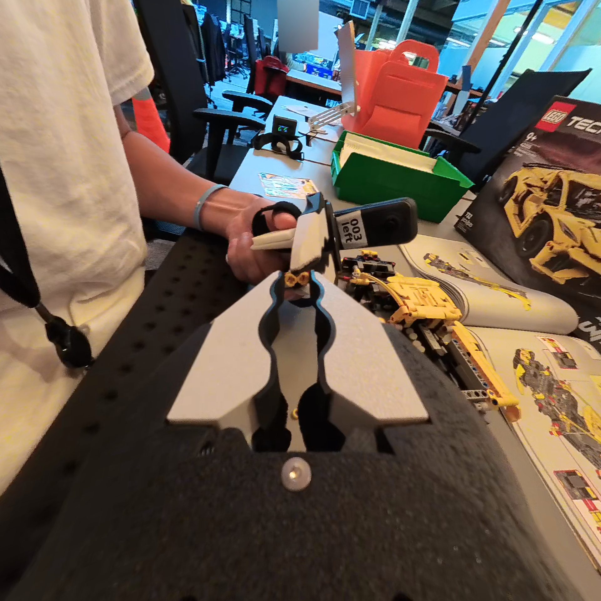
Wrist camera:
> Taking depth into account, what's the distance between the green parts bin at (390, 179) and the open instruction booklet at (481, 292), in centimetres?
About 31.8 cm.
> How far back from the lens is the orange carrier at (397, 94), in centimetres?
About 88.4 cm.
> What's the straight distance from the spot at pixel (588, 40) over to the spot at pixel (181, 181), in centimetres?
About 666.6 cm.
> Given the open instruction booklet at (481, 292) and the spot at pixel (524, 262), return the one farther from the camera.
The spot at pixel (524, 262).
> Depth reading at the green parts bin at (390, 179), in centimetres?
About 53.8 cm.
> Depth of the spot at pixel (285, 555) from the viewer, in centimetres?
About 4.0 cm.
